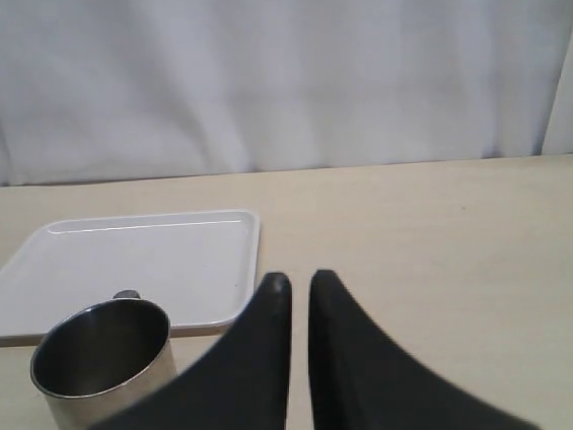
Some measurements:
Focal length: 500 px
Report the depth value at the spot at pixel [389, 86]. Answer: 0.666 metres
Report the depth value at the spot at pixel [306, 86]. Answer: 0.667 metres
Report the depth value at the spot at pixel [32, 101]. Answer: 0.680 metres
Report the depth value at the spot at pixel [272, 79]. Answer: 0.661 metres
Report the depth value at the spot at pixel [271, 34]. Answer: 0.629 metres
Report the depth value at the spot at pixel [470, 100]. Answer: 0.677 metres
